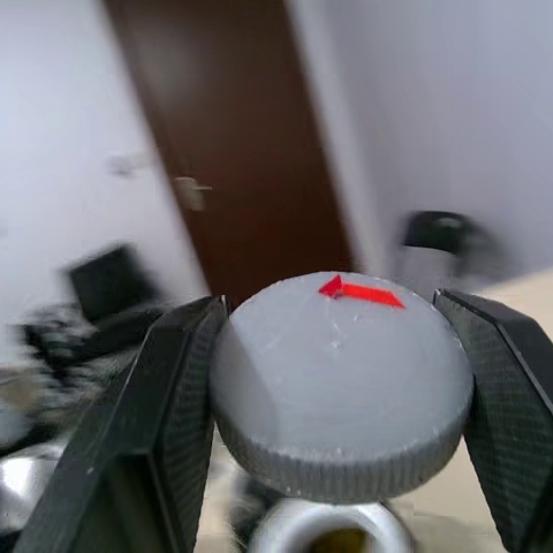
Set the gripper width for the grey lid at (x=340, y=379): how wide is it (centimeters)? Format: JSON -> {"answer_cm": 4.6}
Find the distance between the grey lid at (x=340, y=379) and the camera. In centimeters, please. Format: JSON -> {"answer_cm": 7.8}
